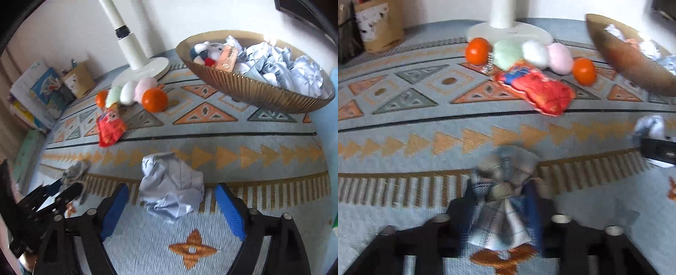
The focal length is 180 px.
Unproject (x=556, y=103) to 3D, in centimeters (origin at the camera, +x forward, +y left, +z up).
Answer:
(16.8, -4.8, 3.3)

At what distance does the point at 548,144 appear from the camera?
15.3 cm

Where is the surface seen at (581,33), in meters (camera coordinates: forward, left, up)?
(0.351, -0.181, 0.251)

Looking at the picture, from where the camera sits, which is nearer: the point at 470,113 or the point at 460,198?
the point at 460,198

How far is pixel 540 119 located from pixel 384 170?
0.15m

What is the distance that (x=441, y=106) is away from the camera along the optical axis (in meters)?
0.17

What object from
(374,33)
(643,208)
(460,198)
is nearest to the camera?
(460,198)

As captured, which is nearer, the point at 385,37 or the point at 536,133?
the point at 536,133

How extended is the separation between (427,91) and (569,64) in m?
0.18

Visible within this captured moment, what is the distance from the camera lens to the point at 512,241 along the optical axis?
0.318 ft

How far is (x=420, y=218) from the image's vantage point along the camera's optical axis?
10.5 cm

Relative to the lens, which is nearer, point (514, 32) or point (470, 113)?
point (470, 113)

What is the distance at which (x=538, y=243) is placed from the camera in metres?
0.07

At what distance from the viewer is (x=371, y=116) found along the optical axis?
0.16 meters

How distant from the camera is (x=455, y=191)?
4.77 inches

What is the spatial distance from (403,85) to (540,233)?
0.726 feet

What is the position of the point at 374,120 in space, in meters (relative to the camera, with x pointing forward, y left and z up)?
(0.156, 0.145, 0.019)

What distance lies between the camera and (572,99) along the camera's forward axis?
178 millimetres

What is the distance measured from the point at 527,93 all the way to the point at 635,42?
228 mm

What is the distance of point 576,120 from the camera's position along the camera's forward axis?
0.17 meters

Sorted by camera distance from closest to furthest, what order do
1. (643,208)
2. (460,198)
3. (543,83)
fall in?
(460,198), (643,208), (543,83)

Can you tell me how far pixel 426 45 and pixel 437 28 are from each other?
3.31 inches

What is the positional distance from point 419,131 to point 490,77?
0.353 ft
